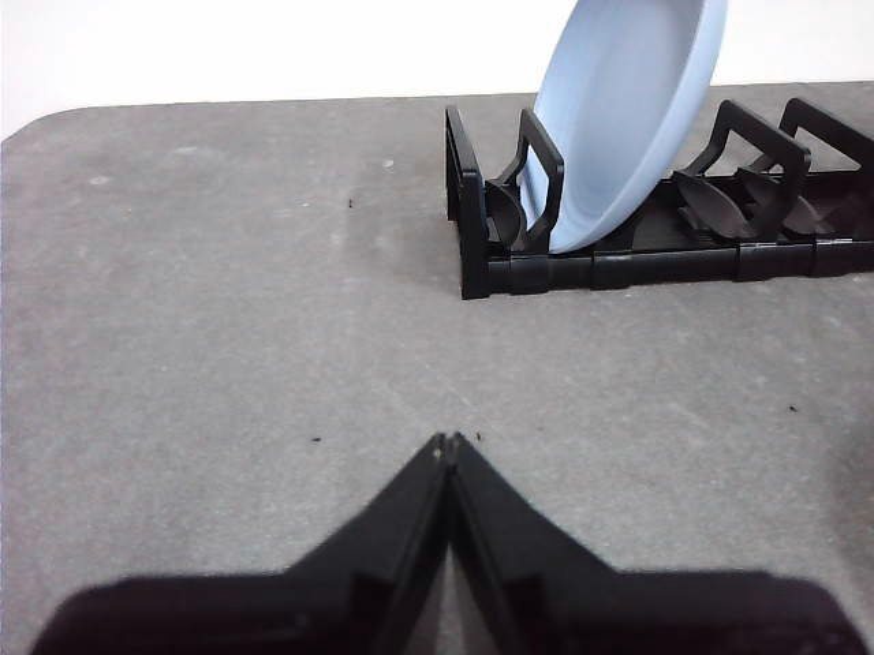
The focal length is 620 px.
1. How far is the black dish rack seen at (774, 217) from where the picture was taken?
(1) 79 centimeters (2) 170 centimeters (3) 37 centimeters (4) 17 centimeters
3
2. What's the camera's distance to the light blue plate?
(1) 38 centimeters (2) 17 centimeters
1
